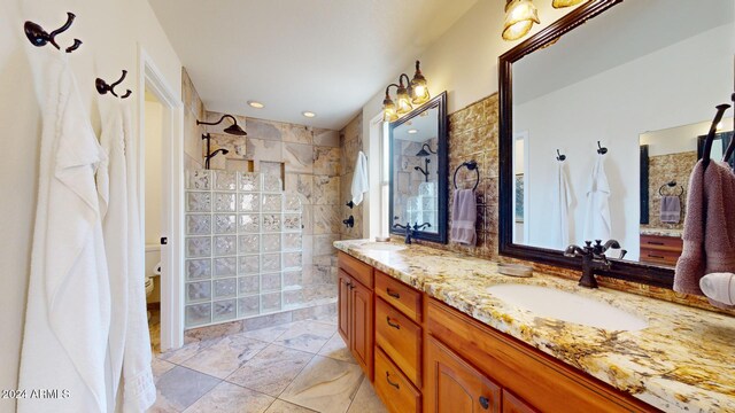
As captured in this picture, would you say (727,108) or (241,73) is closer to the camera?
(727,108)

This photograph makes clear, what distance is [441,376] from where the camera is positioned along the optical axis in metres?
0.94

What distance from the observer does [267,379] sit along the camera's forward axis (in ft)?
5.80

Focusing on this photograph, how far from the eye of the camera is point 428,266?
1.28 m

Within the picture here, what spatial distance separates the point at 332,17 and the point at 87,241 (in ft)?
5.39

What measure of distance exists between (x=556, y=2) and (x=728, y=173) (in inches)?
32.6

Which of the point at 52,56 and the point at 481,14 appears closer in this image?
the point at 52,56

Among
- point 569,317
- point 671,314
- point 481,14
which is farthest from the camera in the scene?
point 481,14

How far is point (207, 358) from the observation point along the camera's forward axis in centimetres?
202

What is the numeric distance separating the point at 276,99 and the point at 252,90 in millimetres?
274

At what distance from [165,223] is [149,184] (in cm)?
116

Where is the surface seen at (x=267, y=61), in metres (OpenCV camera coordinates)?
(-0.82, -1.19, 2.10)

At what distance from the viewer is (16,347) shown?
672 millimetres

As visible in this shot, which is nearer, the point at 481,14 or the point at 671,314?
the point at 671,314

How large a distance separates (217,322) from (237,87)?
7.51 feet

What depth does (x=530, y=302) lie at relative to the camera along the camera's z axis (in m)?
1.00

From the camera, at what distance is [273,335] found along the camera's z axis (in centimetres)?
241

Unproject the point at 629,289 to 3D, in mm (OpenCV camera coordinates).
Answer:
(897, 285, 875)

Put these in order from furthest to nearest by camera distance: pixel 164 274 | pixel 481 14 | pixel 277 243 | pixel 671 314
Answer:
pixel 277 243 > pixel 164 274 > pixel 481 14 > pixel 671 314

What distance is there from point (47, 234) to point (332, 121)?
314 cm

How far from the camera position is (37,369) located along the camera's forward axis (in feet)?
2.18

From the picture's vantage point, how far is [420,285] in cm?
103

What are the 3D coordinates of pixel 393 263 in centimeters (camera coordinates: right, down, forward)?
(14, 30, 136)
